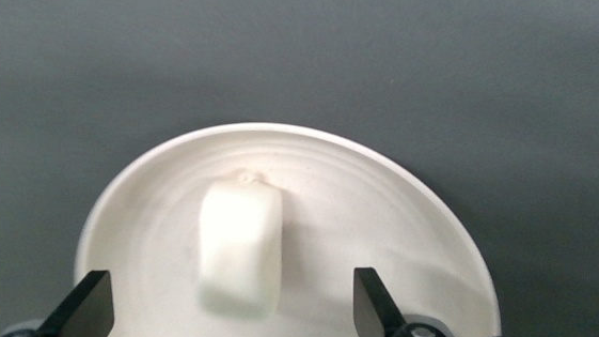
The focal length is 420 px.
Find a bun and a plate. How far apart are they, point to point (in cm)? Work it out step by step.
Bun: at (240, 246), depth ≈ 18.7 cm
Plate: at (429, 230), depth ≈ 18.5 cm
Difference across the image ≈ 8.5 cm
Depth difference = 18.7 - 18.5 = 0.2 cm
Total distance = √(difference across the image² + depth difference²) = √(8.5² + 0.2²) = 8.5 cm
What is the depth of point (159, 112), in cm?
20.7
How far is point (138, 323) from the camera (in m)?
0.233
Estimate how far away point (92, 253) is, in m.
0.211
